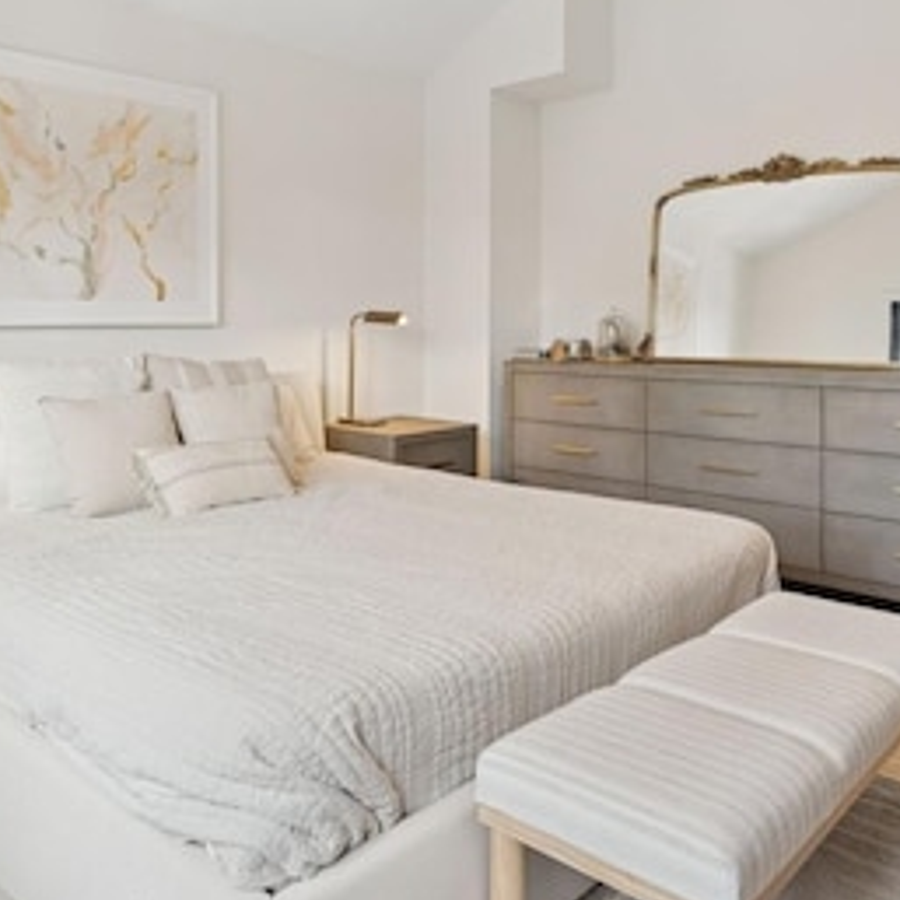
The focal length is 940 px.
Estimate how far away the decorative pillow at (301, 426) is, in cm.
383.4
